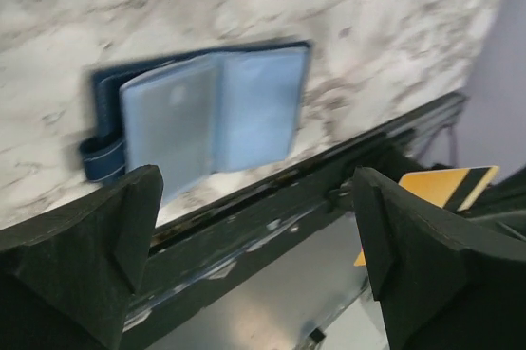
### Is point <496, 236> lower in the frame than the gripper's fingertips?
Yes.

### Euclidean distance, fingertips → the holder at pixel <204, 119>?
Measured at the fingertips, my distance to the holder at pixel <204, 119> is 10.6 cm.

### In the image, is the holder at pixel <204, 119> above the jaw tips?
Yes.

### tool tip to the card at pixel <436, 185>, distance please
Straight-line range from the fingertips to the card at pixel <436, 185>: 9.0 cm.

